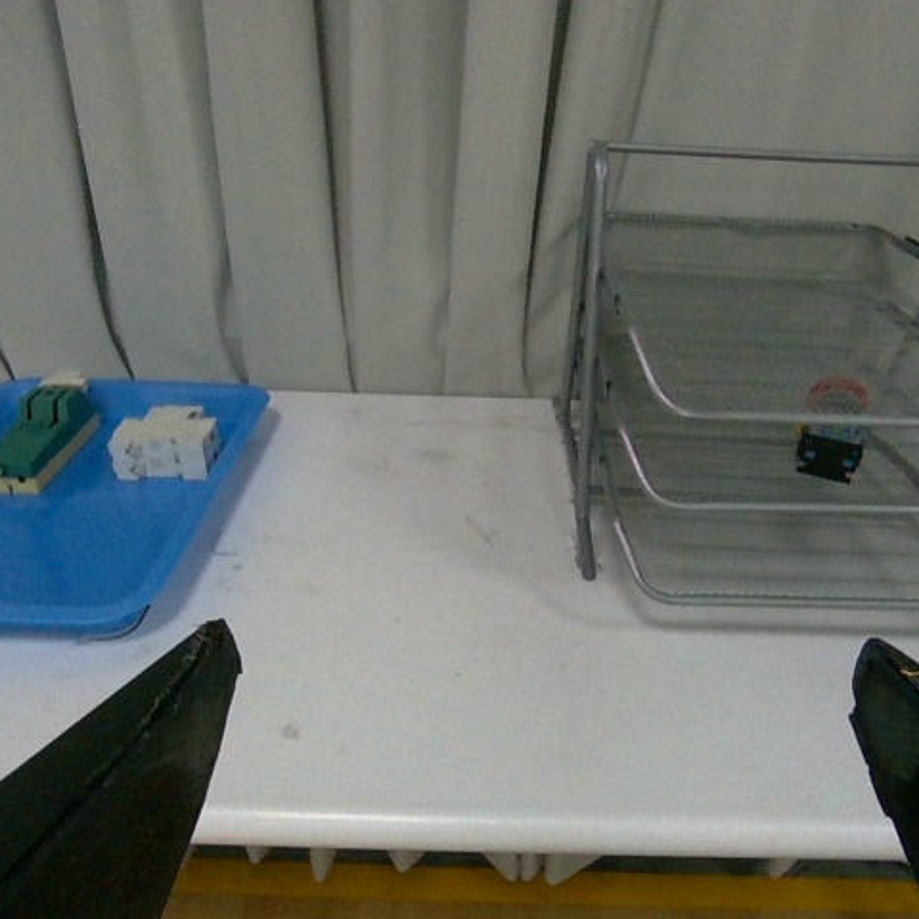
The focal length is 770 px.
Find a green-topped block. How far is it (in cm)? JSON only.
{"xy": [39, 435], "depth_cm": 62.1}
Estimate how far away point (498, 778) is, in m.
0.390
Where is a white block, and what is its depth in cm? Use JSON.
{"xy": [163, 443], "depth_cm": 61.0}
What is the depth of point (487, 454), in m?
0.675
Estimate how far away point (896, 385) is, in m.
0.618
